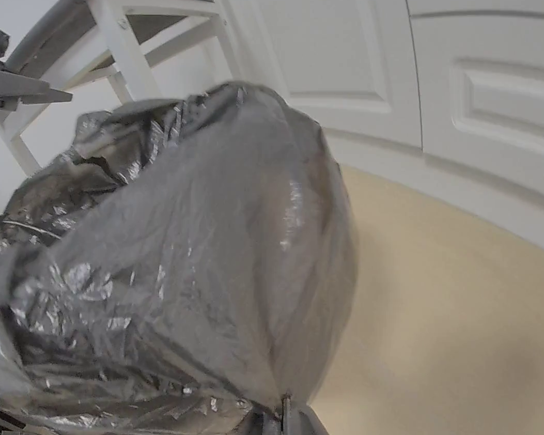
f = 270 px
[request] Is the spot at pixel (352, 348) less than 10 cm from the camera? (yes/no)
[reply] No.
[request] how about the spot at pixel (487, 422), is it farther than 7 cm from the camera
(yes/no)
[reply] Yes.
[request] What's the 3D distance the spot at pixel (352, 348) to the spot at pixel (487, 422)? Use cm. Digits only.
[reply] 14.7
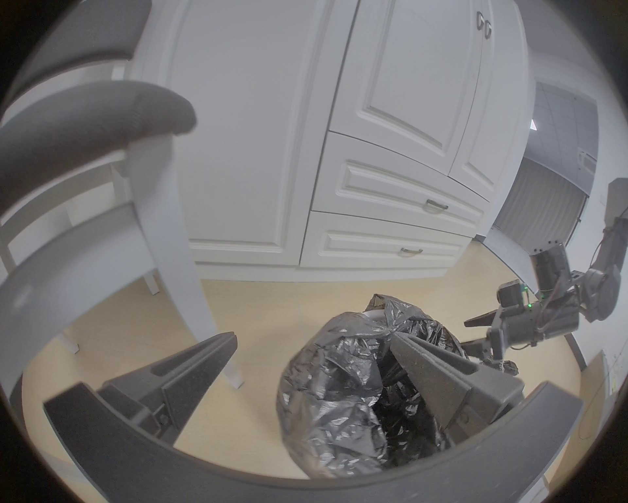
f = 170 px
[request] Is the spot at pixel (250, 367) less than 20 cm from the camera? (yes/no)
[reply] No.
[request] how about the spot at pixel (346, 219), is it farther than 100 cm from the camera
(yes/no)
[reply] No.
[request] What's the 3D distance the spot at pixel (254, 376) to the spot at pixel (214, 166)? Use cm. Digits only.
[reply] 45.5
